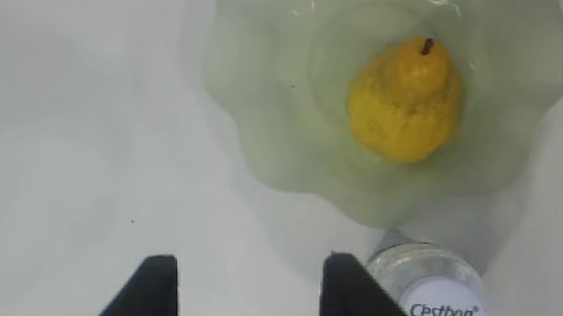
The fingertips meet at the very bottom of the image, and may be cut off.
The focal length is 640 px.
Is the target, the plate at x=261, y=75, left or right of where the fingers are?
Right

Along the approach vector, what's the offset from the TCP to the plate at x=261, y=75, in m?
~0.318 m

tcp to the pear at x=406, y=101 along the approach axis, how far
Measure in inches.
~9.7 in

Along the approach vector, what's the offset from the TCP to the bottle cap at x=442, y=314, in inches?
~3.8 in

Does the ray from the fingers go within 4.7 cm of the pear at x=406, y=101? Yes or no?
No

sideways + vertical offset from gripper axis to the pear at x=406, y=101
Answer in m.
Right 0.092 m / down 0.042 m

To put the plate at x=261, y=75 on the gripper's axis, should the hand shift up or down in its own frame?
Down

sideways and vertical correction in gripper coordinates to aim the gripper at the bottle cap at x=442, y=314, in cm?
Right 7.3 cm / down 7.5 cm

